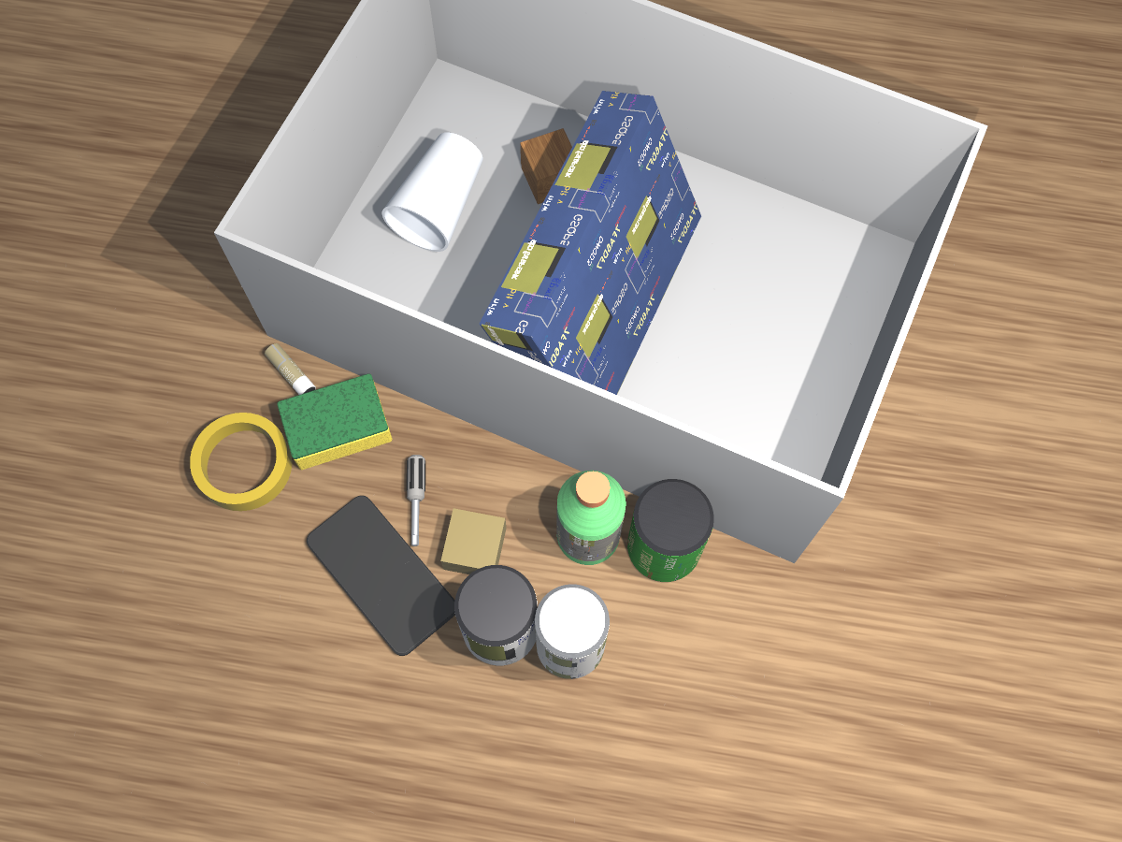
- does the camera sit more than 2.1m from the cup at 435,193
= No.
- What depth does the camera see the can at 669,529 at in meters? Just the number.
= 1.1
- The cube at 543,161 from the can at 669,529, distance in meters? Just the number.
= 0.4
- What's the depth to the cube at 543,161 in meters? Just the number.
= 1.3
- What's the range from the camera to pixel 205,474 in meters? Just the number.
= 1.2
